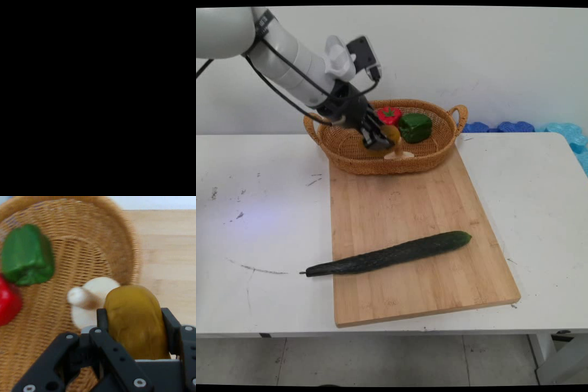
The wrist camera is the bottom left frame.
Before I do anything, I need to know how wide the green pepper at (27, 254) is.
8.1 centimeters.

Which object has the greater depth, the pale mushroom at (91, 299) or the wicker basket at (60, 220)?
The wicker basket.

